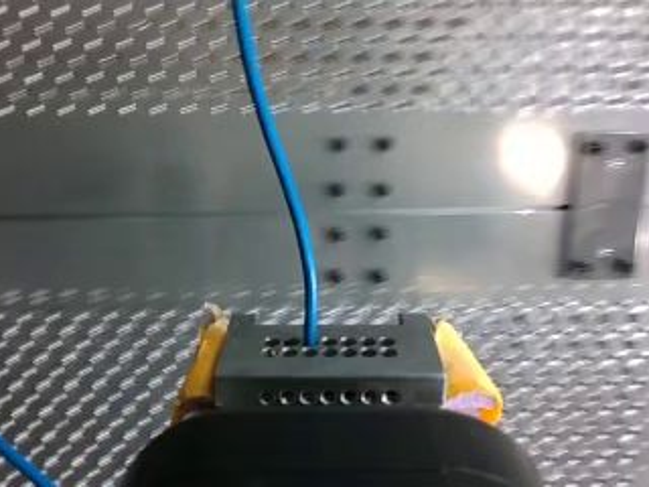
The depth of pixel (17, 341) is 431 mm.
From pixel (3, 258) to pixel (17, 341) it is 60 mm.
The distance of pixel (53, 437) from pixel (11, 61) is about 264 mm.
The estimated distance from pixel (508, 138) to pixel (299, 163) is 141 mm.
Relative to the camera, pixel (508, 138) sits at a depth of 412 mm.
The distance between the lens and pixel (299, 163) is 412 mm.
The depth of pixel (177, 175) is 412 mm.
